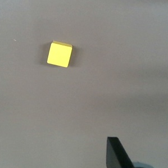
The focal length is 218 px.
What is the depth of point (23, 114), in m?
0.600
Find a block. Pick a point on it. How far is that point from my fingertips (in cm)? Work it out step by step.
Where the fingertips would meet: pixel (44, 142), depth ≈ 16.4 cm
Block: pixel (59, 54), depth ≈ 50.9 cm
Ahead = object depth - fingertip depth = 50.9 - 16.4 = 34.5 cm
Right of the fingertips ≈ 1.1 cm
Down from the fingertips ≈ -8.1 cm
Total distance = sqrt(ahead^2 + right^2 + down^2) = sqrt(34.5^2 + 1.1^2 + (-8.1)^2) = 35.5 cm
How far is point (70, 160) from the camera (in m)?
0.622
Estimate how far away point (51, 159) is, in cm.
62.5
